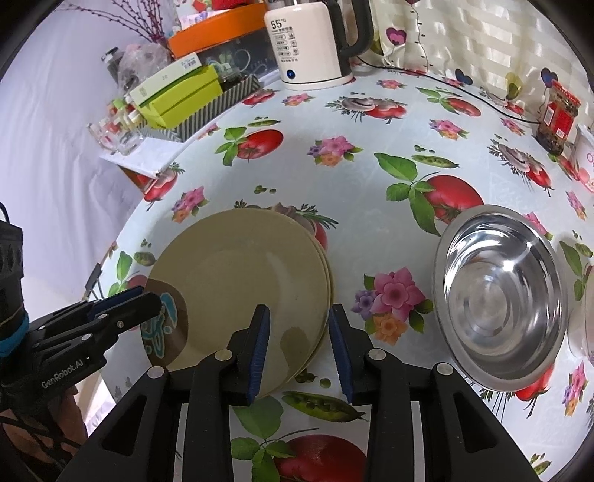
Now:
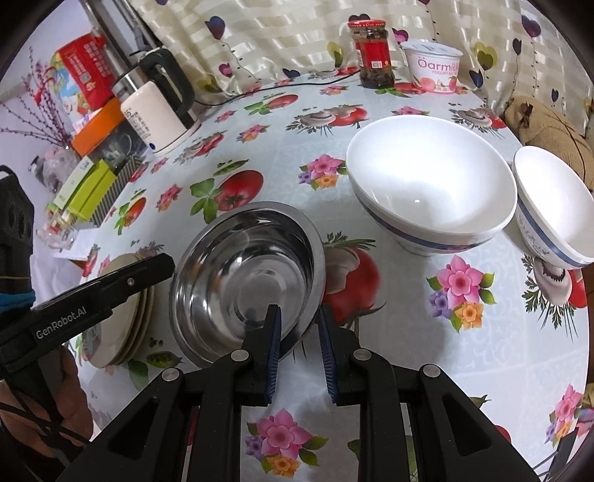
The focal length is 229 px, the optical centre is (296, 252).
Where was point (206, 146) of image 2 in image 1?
[381, 109]
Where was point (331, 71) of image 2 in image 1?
[501, 100]
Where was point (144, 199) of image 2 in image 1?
[277, 133]
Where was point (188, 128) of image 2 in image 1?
[343, 75]
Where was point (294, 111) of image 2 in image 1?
[485, 130]
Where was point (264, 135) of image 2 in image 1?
[466, 143]
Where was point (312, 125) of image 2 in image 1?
[512, 164]
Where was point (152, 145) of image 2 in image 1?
[291, 73]
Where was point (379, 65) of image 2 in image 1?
[562, 135]
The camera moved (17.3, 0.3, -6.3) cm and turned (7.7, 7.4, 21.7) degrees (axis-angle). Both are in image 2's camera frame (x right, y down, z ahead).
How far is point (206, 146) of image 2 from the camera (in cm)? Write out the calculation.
Same point in image 1: (381, 109)
Lens distortion: too large to triangulate
Depth by eye ≈ 36.4 cm
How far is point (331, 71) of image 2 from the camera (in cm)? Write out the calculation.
Same point in image 1: (501, 100)
Lens distortion: too large to triangulate
Depth by eye ≈ 40.5 cm
